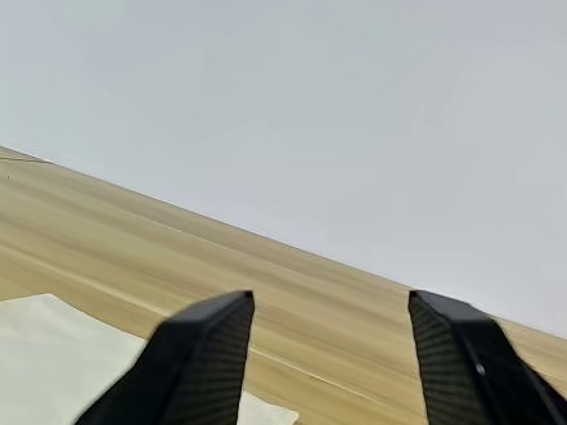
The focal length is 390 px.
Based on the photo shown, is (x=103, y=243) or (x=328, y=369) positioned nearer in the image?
(x=328, y=369)

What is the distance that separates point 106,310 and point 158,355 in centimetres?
32.6

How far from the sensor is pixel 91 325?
32.5cm

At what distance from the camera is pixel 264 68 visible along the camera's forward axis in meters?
0.614

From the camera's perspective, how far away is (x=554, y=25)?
508 millimetres

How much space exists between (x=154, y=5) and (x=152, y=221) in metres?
0.322

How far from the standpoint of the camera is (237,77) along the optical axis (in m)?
0.628

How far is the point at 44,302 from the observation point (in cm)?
33.4

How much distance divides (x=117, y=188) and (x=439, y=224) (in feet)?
1.797

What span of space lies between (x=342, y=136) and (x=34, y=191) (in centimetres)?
46.4

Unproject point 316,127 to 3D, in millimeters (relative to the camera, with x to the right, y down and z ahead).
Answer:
(50, -124, 607)

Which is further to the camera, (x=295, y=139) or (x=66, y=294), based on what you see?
(x=295, y=139)

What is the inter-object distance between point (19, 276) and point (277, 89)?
419 millimetres

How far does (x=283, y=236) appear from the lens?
65.3 cm

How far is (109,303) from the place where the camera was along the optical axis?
0.363m

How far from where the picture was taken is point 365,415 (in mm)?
285

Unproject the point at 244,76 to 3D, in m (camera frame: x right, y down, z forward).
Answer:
(-0.057, -0.201, 0.624)

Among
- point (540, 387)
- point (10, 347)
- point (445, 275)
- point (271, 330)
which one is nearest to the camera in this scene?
point (540, 387)

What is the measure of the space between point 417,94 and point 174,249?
0.393 metres

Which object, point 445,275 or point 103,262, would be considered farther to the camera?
point 445,275

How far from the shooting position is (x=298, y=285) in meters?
0.520

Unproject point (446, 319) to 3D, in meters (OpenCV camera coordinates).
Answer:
(0.031, 0.020, 0.070)

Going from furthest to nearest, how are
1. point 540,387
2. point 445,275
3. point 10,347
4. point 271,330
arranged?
point 445,275 → point 271,330 → point 10,347 → point 540,387
